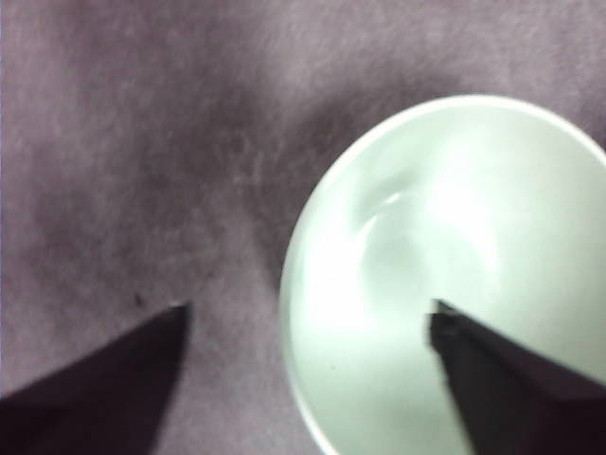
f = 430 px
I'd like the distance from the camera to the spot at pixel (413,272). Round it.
19 centimeters

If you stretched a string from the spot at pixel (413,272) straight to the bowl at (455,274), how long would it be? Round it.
2 centimeters

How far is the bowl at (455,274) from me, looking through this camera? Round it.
19 centimeters

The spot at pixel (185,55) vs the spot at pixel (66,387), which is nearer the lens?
the spot at pixel (66,387)

